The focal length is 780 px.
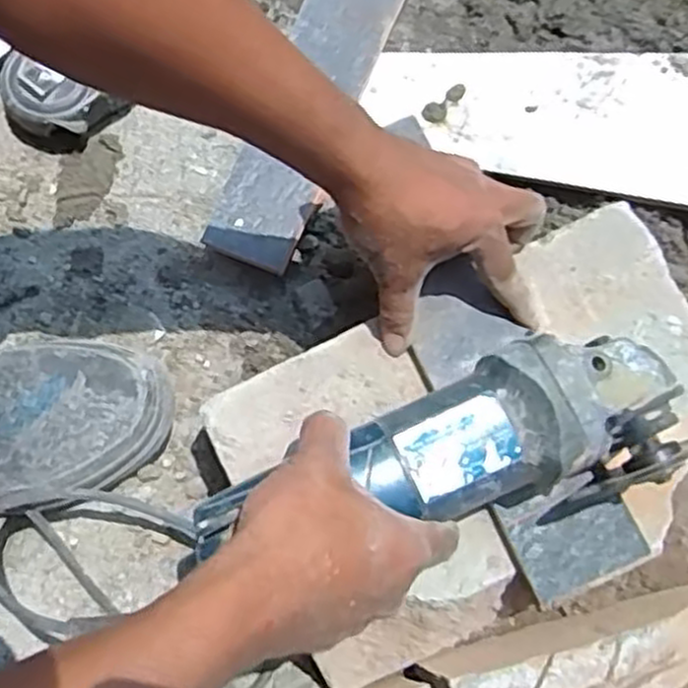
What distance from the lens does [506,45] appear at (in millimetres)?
594

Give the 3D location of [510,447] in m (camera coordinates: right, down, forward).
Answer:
(0.082, 0.051, 0.396)

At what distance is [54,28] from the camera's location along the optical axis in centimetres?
29.1

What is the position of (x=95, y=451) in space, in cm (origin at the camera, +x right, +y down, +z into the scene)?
(-15.8, 6.8, 48.7)

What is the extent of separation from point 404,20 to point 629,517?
0.402 meters

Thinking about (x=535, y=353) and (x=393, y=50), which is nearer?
(x=535, y=353)

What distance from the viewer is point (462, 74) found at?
0.579 m

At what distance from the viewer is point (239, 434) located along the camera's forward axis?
1.509ft

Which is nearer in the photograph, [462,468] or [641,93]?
[462,468]

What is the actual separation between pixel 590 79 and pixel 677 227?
12.3 cm

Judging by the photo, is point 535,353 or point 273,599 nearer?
point 273,599

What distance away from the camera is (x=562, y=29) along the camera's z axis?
60.3cm

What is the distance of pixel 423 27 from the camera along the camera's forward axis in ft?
1.999

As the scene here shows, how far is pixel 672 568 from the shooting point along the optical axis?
21.41 inches

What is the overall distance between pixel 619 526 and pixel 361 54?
365 mm

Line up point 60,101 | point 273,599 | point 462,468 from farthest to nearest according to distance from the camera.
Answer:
1. point 60,101
2. point 462,468
3. point 273,599

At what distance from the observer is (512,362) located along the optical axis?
400mm

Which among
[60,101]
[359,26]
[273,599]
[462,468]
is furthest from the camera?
[359,26]

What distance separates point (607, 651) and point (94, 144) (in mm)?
470

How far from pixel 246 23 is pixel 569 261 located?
260 mm

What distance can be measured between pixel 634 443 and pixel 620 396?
3.6 centimetres

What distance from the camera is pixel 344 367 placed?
1.553 ft

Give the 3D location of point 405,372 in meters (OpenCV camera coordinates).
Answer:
(0.037, 0.017, 0.477)
